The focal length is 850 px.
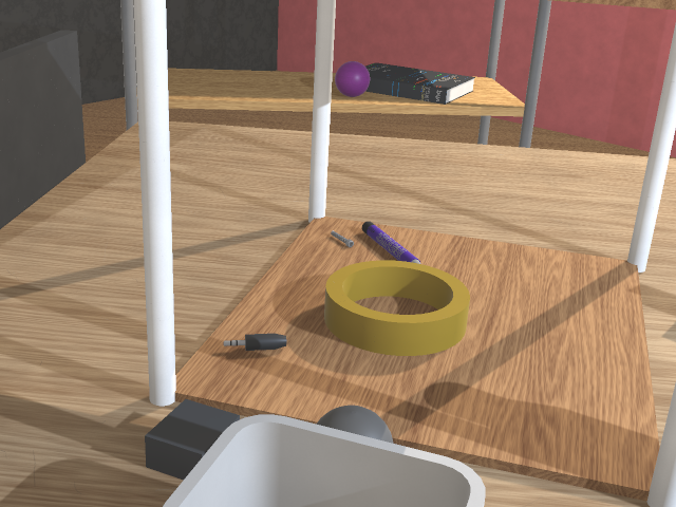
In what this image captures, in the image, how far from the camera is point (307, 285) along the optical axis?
638 millimetres

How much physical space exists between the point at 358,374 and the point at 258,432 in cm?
15.4

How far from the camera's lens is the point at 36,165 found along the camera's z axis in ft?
3.192

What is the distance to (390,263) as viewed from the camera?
2.047 feet

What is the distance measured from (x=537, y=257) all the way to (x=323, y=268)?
0.183m

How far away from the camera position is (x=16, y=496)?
0.413m

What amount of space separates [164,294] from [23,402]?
0.359 ft

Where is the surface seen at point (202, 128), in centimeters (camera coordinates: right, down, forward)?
(-16.9, -15.6, 105.5)

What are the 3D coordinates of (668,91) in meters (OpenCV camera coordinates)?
(0.251, -0.123, 0.653)

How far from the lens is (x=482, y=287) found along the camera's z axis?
65.1 centimetres

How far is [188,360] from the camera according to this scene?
0.528 m

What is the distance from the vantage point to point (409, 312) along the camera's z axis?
0.607 m

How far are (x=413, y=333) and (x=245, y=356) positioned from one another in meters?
0.108

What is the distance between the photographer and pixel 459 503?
0.356 metres

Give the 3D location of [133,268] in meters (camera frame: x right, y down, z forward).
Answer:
(-0.160, 0.012, 0.663)

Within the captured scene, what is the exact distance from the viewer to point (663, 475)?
423mm

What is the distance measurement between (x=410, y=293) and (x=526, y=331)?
88mm
